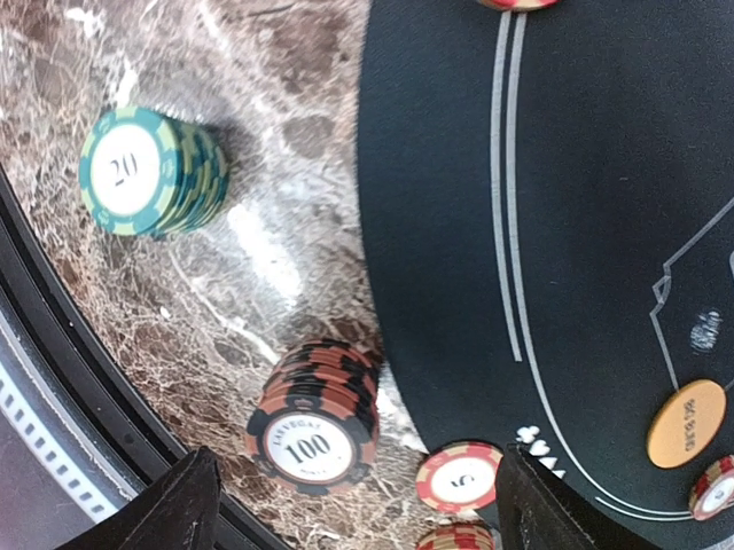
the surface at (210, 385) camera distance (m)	0.149
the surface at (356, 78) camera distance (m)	0.117
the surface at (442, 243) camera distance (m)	0.126
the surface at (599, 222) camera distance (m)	0.119
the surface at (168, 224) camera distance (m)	0.110
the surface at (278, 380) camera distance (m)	0.117
